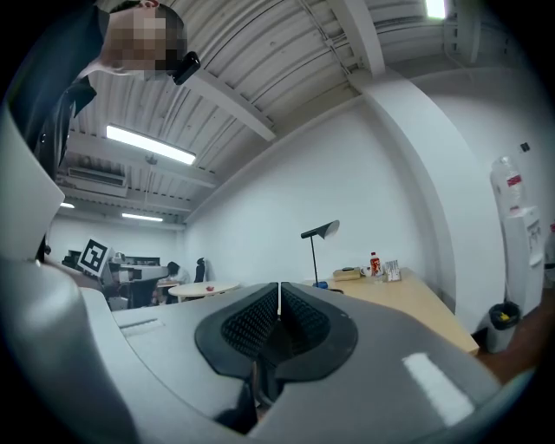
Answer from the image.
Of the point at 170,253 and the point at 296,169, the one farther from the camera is the point at 170,253.
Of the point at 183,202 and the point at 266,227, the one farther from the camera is the point at 183,202.
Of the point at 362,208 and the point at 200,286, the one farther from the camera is the point at 200,286.
